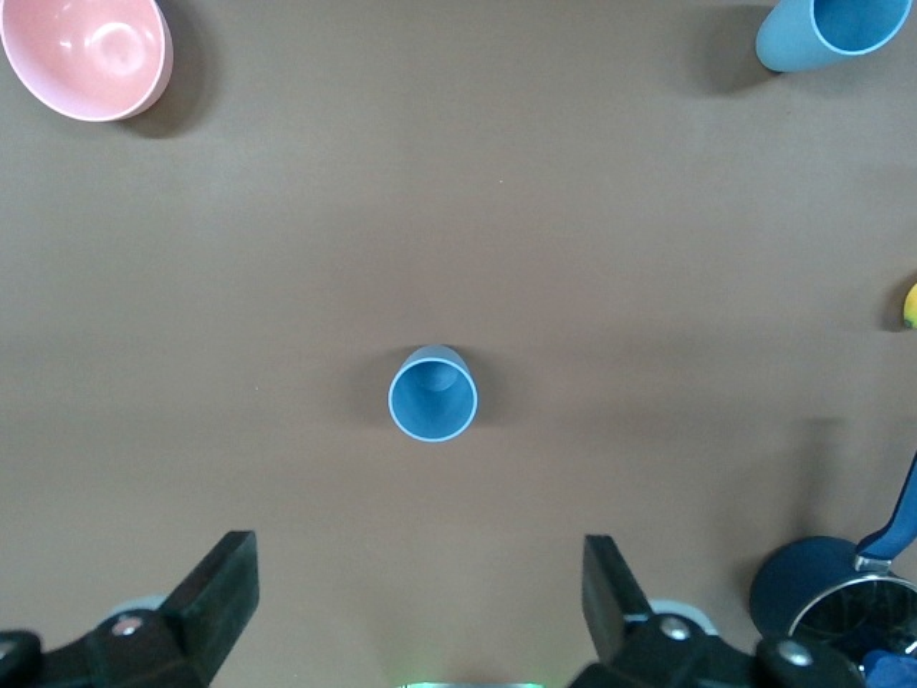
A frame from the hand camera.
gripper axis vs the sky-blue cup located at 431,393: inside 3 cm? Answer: no
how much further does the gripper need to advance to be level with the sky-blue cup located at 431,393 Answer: about 423 mm
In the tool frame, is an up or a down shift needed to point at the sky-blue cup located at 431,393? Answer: down
